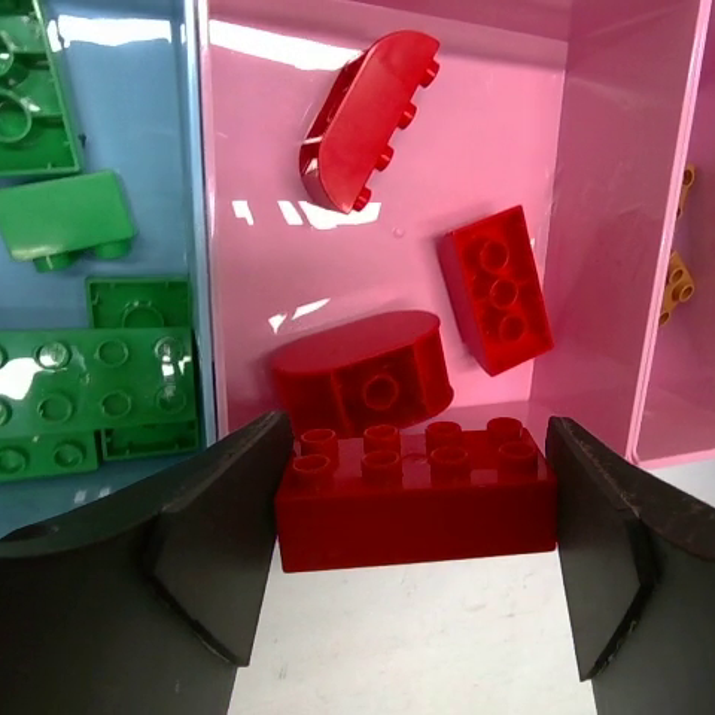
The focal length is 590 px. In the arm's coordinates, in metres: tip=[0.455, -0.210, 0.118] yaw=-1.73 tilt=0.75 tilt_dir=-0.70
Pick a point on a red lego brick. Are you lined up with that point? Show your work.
Red lego brick: at (471, 498)
Where the gripper would land if lowered vertically: (417, 428)
Gap right in the picture ≈ 0.000 m
Gap up in the picture ≈ -0.005 m
Picture right, in the arm's axes = (cos(yaw), sin(yaw)) = (cos(-1.73), sin(-1.73)) = (-0.159, -0.987)
Picture up, in the arm's axes = (-sin(yaw), cos(yaw)) = (0.987, -0.159)
Move = gap right × picture right + gap up × picture up = 0.000 × (-0.159, -0.987) + (-0.005) × (0.987, -0.159) = (-0.005, 0.001) m
New position = tip + move = (0.455, -0.210) + (-0.005, 0.001) = (0.450, -0.209) m
Distance to move = √((-0.005)² + 0.001²) = 0.005 m
Lined up (within 0.02 m)? 0.005 < 0.02, so yes
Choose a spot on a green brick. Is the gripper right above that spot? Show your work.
Green brick: at (57, 219)
Where the gripper would land if lowered vertically: (417, 428)
Gap right in the picture ≈ -0.080 m
Gap up in the picture ≈ 0.052 m
Picture right, in the arm's axes = (cos(yaw), sin(yaw)) = (cos(-1.73), sin(-1.73)) = (-0.159, -0.987)
Picture up, in the arm's axes = (-sin(yaw), cos(yaw)) = (0.987, -0.159)
Move = gap right × picture right + gap up × picture up = -0.080 × (-0.159, -0.987) + 0.052 × (0.987, -0.159) = (0.064, 0.071) m
New position = tip + move = (0.455, -0.210) + (0.064, 0.071) = (0.519, -0.139) m
Distance to move = √(0.064² + 0.071²) = 0.096 m
Lined up (within 0.02 m)? 0.096 ≥ 0.02, so no
